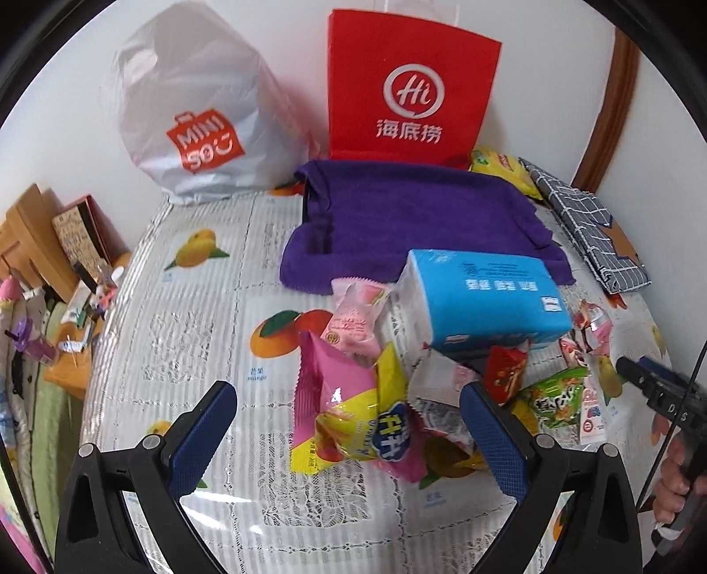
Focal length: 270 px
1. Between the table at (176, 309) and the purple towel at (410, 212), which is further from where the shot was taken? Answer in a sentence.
It's the purple towel.
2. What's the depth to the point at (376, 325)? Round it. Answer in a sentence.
It's about 25 cm away.
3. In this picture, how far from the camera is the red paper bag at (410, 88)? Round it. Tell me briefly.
Looks like 27 cm.
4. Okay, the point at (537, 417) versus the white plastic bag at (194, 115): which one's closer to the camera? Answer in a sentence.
The point at (537, 417) is closer.
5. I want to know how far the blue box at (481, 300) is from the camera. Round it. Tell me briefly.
Depth: 19 cm.
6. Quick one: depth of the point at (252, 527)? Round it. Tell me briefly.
Depth: 14 cm.
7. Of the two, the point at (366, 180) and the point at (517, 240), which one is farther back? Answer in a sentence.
That's the point at (366, 180).
